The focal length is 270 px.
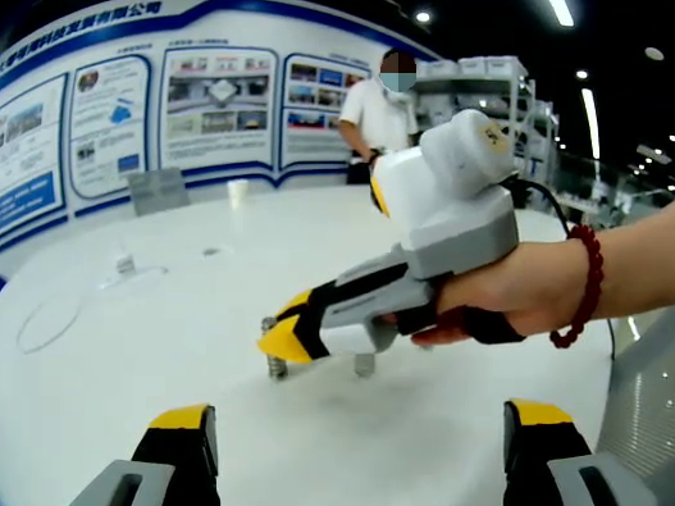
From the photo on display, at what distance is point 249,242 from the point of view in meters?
0.53

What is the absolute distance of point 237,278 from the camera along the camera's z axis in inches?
15.11

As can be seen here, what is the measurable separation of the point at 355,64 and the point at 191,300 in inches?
111.44

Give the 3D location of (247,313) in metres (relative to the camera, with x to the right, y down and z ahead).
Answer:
(-0.106, 0.069, 0.302)

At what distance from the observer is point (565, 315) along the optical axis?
0.11m

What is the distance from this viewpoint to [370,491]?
11.7 centimetres

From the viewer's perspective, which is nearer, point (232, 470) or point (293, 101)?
point (232, 470)

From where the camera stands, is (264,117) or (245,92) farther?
(264,117)

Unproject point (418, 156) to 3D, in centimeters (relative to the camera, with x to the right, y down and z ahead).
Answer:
(3.8, -4.7, 12.1)

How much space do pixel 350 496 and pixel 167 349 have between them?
0.23 metres

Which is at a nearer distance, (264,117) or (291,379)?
(291,379)

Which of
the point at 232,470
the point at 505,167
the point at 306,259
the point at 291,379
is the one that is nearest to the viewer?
the point at 505,167

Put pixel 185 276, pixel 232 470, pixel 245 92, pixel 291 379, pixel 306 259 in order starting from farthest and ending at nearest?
pixel 245 92, pixel 306 259, pixel 185 276, pixel 291 379, pixel 232 470

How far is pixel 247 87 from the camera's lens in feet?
6.04

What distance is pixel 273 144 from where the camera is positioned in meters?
2.18

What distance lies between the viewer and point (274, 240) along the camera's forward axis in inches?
21.36

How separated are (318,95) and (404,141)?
118.5cm

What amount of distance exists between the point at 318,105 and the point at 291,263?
231.1 cm

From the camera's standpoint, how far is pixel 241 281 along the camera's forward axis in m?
0.38

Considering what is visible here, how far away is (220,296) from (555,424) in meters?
0.36

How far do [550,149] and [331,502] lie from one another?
3938mm

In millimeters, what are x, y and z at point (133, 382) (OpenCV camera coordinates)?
(-196, 114, 181)

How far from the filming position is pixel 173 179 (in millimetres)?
1624
